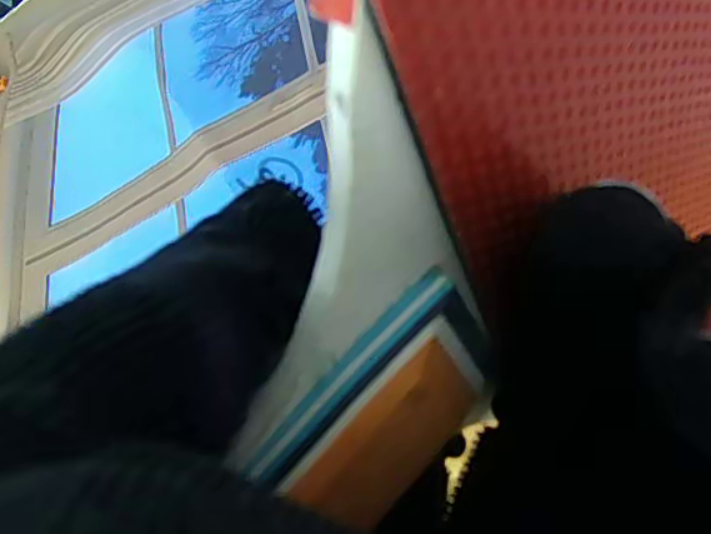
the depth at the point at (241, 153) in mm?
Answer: about 785 mm
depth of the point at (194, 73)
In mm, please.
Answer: about 888 mm
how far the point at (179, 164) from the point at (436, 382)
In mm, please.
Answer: about 789 mm
